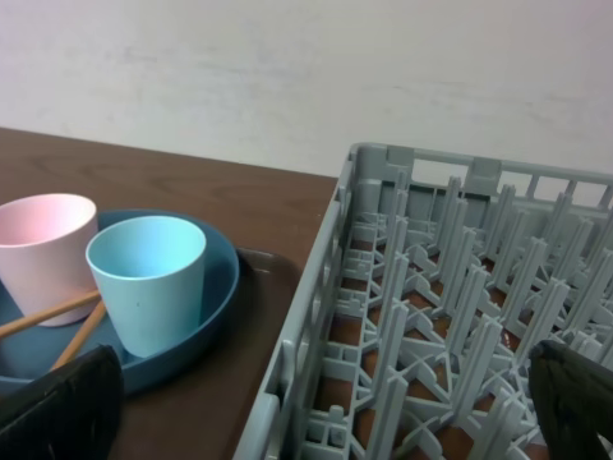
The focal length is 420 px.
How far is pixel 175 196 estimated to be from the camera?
545mm

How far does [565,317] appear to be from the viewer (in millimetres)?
354

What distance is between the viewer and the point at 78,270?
0.304 m

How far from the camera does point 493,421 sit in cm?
19.5

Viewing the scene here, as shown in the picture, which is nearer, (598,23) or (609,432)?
(609,432)

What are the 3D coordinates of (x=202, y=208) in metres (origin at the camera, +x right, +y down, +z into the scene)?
(-0.129, -0.026, 0.518)

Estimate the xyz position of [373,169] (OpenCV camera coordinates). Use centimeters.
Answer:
(7.6, -6.9, 46.9)

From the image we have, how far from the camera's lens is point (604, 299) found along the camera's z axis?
380mm

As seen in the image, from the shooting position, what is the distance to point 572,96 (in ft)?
1.677

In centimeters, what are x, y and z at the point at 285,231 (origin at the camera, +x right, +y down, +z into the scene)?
(-2.4, 0.2, 48.5)

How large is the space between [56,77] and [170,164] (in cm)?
24.0

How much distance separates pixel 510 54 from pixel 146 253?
1.586 ft

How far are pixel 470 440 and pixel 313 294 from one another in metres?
0.147

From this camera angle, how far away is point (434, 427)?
0.858 feet

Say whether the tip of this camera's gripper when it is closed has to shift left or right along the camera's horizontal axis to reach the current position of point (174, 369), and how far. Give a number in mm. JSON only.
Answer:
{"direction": "left", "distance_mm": 90}

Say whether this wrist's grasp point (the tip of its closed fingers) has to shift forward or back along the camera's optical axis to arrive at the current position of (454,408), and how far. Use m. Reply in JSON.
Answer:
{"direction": "forward", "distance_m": 0.172}

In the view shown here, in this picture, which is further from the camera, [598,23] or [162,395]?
[598,23]

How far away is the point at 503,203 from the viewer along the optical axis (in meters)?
0.446

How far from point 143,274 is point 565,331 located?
33.9 cm

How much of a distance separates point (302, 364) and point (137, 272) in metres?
0.155

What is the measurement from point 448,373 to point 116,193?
1.484 feet

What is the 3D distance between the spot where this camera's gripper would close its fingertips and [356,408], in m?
0.193

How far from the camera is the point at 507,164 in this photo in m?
0.445

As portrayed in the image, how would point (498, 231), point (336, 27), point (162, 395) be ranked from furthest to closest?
point (336, 27), point (498, 231), point (162, 395)

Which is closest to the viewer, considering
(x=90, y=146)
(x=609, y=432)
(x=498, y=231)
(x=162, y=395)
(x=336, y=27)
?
(x=609, y=432)

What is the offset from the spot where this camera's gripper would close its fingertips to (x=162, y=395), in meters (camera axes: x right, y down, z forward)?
(-0.100, 0.078, 0.188)

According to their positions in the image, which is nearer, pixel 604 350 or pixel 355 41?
pixel 604 350
